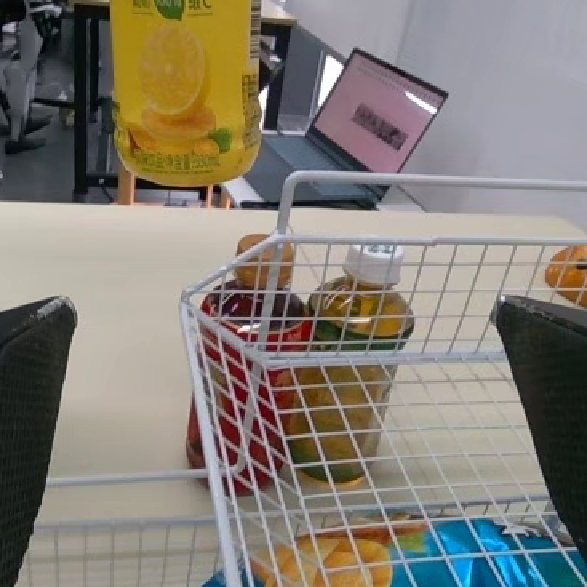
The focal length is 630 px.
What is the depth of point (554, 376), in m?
0.086
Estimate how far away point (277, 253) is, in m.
0.225
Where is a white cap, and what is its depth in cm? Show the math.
Location: (375, 264)
Endpoints: (344, 265), (402, 265)
Span in pixels = 402 - 344 = 58 px
Physical span ≈ 3.0 cm
Distance = focal length × physical span / span in pixels = 630 × 3.0 / 58 = 32.6 cm
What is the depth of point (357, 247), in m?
0.328
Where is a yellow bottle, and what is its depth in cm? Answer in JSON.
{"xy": [360, 315], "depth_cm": 33.7}
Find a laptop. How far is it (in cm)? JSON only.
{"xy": [378, 111], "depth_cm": 113.0}
